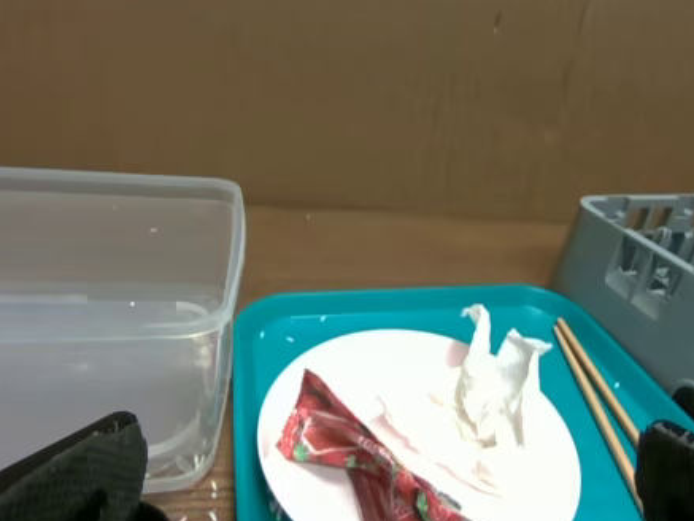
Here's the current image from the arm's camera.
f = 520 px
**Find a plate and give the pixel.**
x=520, y=448

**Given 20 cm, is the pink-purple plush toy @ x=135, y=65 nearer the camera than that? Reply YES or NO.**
not in the image

